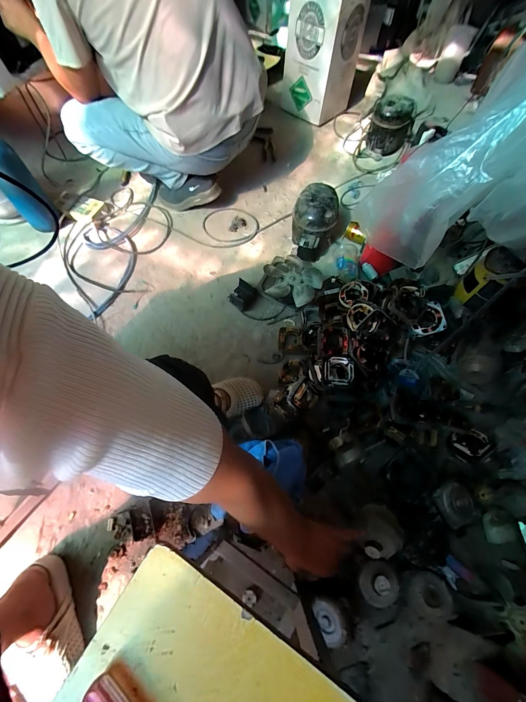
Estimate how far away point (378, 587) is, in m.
0.561
